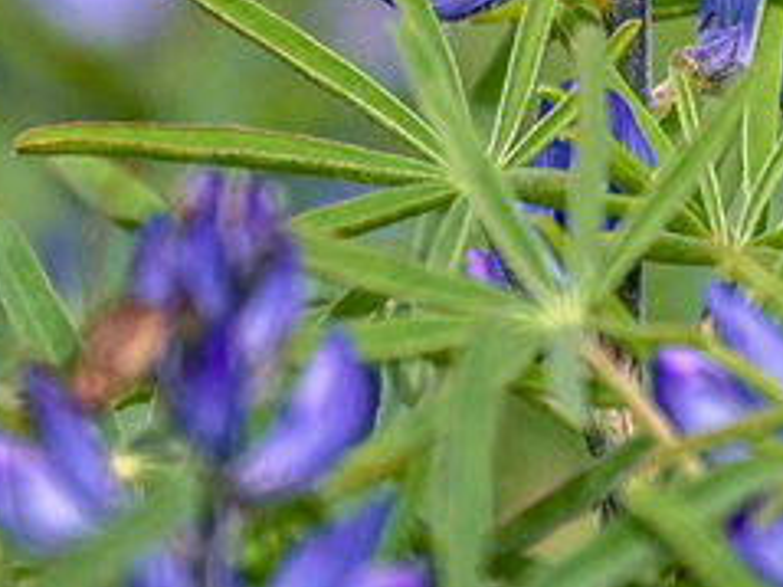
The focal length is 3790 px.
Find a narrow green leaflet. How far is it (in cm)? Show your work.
Pixel: (224, 149)
Endpoints: (18, 136), (420, 165)
Apparent span = √((420 - 18)² + (165 - 136)²) = 403 px
Actual span ≈ 3.6 cm
Depth = focal length × actual span / apparent span = 3790 × 3.6 / 403 = 33.9 cm
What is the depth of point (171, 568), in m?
0.281
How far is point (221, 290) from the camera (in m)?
0.281
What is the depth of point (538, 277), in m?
0.307
